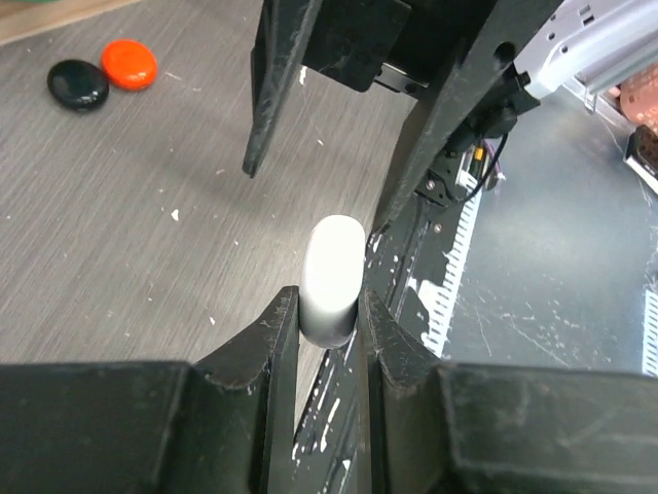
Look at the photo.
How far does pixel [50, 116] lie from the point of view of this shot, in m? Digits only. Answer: 0.36
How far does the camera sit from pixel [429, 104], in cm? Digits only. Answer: 16
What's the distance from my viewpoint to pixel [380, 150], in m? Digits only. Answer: 0.50
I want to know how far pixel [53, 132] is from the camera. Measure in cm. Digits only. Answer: 36
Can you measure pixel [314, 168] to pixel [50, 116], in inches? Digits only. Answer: 10
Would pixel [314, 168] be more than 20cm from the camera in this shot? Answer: yes
